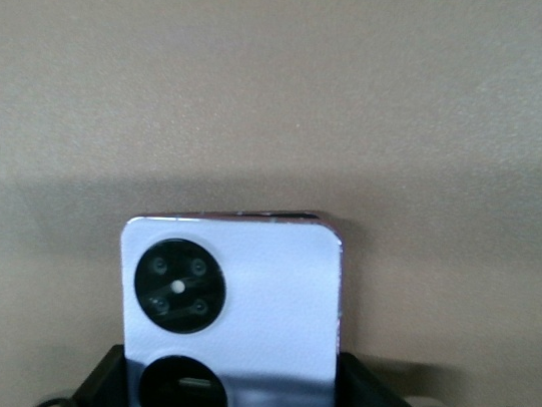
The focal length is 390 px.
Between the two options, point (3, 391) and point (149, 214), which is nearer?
point (149, 214)

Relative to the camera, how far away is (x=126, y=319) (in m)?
0.128

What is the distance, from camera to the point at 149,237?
0.123m

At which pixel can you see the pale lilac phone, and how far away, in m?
(241, 302), 0.121 m

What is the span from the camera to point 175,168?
142 mm

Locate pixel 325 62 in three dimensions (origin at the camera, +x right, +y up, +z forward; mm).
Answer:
(18, 47, 131)

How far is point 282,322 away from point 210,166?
2.34 inches

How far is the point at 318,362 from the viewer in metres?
0.120

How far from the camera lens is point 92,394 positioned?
0.372 ft

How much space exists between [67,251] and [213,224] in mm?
73

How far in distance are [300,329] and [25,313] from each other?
11.9cm

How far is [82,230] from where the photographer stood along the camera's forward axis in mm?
151

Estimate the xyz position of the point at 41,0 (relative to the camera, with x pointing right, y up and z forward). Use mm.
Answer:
(-86, 76, 144)

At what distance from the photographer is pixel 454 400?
0.435 ft

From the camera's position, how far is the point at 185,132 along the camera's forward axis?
0.140m

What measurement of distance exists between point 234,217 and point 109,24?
8.6cm

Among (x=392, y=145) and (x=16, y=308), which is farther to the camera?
(x=16, y=308)
